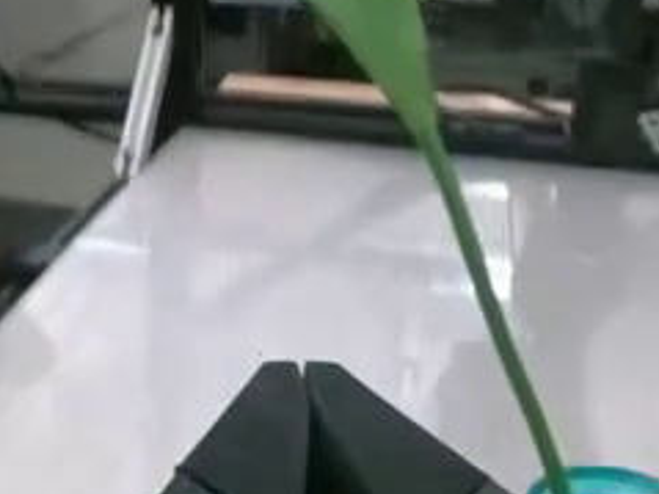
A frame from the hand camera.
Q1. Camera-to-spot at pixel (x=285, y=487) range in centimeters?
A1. 7.1 centimetres

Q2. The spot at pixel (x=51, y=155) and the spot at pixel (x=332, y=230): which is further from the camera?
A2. the spot at pixel (x=51, y=155)

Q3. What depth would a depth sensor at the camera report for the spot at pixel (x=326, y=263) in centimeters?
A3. 57.2 centimetres

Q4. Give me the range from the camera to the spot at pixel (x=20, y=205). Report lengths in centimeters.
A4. 260.6 centimetres

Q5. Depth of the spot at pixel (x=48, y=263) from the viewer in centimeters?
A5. 54.3 centimetres

